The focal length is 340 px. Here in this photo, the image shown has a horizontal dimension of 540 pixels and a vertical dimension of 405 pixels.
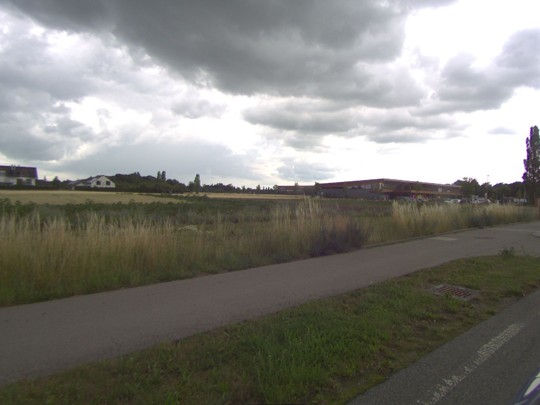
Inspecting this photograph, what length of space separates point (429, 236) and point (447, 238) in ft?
2.38

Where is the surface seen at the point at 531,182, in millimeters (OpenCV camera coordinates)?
(57937, -4334, 71989)

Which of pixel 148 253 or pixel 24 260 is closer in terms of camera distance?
pixel 24 260

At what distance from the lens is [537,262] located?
7.46m

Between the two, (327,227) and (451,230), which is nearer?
(327,227)

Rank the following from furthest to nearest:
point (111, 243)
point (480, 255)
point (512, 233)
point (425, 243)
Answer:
point (512, 233) > point (425, 243) > point (480, 255) > point (111, 243)

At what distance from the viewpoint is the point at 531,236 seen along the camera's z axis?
12365mm

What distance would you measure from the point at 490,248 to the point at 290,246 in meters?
5.89

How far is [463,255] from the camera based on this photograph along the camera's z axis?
8394 mm

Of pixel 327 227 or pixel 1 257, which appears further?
pixel 327 227

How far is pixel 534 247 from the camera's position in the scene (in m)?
9.70

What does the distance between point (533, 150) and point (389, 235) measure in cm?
8163

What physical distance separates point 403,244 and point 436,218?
5257 mm

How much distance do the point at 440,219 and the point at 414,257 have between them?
7470 millimetres

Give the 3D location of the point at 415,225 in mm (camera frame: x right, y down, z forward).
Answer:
(5850, 900, 13242)

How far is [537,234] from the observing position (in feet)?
41.6

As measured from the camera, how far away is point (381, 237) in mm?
11558

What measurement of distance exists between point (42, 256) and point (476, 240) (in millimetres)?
12423

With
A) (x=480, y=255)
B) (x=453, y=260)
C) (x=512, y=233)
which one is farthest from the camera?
(x=512, y=233)

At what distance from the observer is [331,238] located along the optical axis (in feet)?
31.3

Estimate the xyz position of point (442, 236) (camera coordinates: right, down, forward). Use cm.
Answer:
(674, 126, 1286)

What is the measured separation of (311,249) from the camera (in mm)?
9183

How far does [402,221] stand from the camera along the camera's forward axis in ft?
43.7
